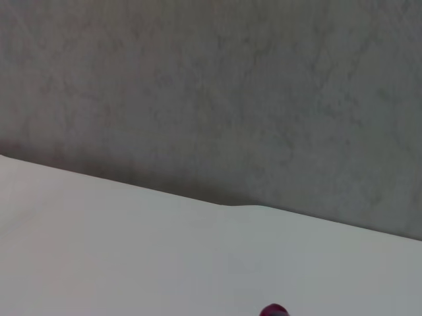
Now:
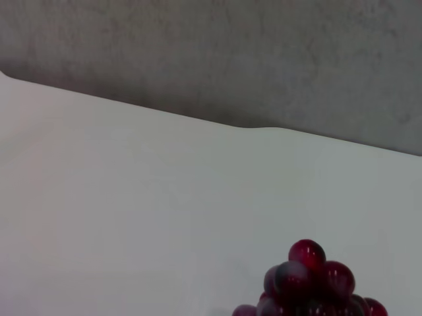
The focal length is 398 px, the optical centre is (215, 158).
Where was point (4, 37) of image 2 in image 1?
[1, 119]
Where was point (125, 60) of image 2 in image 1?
[116, 141]
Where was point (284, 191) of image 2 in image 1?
[265, 269]
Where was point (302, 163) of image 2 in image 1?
[282, 241]
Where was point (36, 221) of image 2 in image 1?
[24, 302]
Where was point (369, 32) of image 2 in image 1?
[337, 122]
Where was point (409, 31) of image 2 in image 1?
[372, 122]
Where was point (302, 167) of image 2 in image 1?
[282, 245]
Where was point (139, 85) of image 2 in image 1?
[128, 164]
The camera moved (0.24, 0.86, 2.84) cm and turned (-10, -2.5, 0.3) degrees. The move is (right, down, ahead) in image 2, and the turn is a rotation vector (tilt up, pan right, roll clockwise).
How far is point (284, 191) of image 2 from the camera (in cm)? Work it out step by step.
Match in image 1: (265, 269)
Lens distortion: small
With the camera's turn undone = (265, 269) rotated by (10, 2.5, -0.3) degrees = (281, 197)
Disparity in y = 197 − 191 = 6 px, too small to triangulate
Depth ≈ 38.9 cm
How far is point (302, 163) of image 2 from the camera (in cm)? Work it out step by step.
Match in image 1: (282, 241)
Lens distortion: small
With the camera's turn undone = (282, 241) rotated by (10, 2.5, -0.3) degrees = (299, 170)
Disparity in y = 170 − 163 = 7 px, too small to triangulate
Depth ≈ 43.3 cm
